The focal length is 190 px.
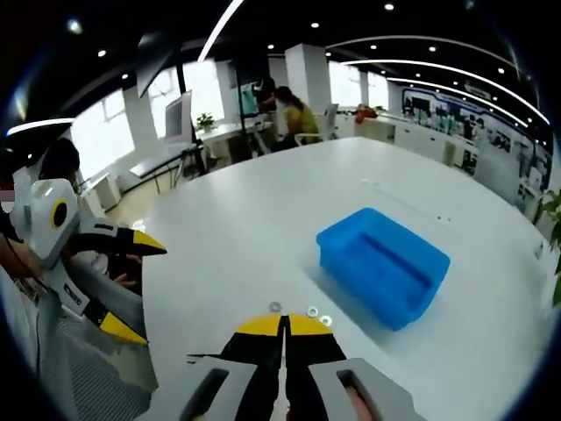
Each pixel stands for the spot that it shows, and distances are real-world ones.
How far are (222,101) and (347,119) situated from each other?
2.82 metres

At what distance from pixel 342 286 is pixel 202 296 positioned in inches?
7.84

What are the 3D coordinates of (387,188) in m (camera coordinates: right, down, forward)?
(0.284, -0.100, 0.442)

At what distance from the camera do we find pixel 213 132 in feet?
6.84

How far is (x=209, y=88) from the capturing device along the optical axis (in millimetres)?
3091

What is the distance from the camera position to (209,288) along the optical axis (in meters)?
0.25

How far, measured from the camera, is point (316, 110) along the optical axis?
4.04m

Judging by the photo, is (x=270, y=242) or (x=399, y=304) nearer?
(x=399, y=304)

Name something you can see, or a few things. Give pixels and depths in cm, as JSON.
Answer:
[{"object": "blue container", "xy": [383, 264], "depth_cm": 24.9}]

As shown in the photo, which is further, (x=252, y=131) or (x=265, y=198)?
(x=252, y=131)

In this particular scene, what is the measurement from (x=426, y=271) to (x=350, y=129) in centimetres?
311.5

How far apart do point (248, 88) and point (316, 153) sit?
1.27 m

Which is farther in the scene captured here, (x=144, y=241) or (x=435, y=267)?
(x=435, y=267)

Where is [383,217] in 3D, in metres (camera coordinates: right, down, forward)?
(0.158, -0.012, 0.260)

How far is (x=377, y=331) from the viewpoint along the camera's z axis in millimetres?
174

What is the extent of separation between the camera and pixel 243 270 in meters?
0.28

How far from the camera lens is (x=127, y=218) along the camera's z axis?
2.09 metres

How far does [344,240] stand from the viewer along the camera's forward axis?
280 mm
